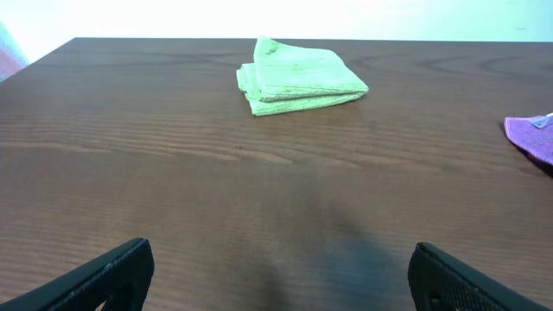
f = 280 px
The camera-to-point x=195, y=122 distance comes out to 37 cm.
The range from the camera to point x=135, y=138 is 35 cm.
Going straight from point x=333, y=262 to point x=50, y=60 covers 63 cm.
